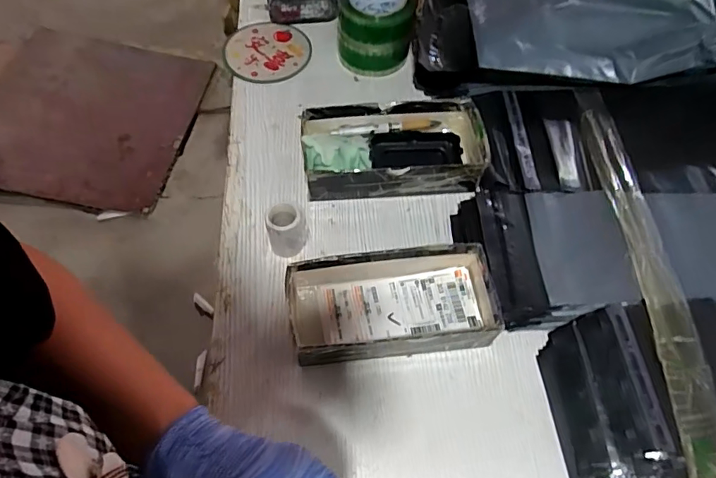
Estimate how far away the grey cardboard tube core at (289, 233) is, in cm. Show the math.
Edges: (286, 202), (286, 258)
Physical size ≈ 6.5 cm
Size in the image = 258 - 202 = 56 px
Focal length ≈ 490 px
Distance = focal length × physical size / size in the image = 490 × 6.5 / 56 = 56.9 cm
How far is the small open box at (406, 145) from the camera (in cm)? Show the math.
Edges: (303, 155), (488, 144)
Physical size ≈ 23.9 cm
Size in the image = √((488 - 303)² + (155 - 144)²) = 185 px
Distance = focal length × physical size / size in the image = 490 × 23.9 / 185 = 63.3 cm
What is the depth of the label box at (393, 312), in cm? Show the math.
Edges: (288, 317), (495, 293)
Physical size ≈ 22.8 cm
Size in the image = √((495 - 288)² + (317 - 293)²) = 208 px
Distance = focal length × physical size / size in the image = 490 × 22.8 / 208 = 53.7 cm
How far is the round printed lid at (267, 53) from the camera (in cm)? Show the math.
Edges: (223, 52), (311, 52)
Physical size ≈ 13.7 cm
Size in the image = 311 - 223 = 88 px
Distance = focal length × physical size / size in the image = 490 × 13.7 / 88 = 76.3 cm
